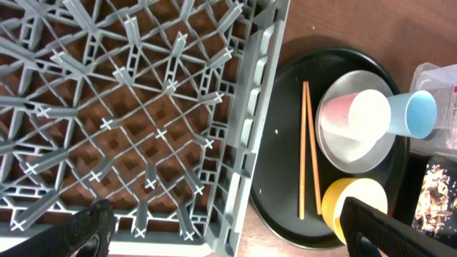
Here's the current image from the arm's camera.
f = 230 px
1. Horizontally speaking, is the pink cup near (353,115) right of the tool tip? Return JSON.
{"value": true}
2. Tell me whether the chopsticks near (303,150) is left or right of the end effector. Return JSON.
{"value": "right"}
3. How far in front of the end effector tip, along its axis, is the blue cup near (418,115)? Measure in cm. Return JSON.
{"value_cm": 28.2}
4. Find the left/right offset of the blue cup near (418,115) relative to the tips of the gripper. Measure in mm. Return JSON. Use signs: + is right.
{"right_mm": 314}
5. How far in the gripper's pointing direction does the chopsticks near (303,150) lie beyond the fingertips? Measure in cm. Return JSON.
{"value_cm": 27.2}
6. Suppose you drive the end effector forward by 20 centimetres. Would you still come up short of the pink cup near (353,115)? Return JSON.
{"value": true}
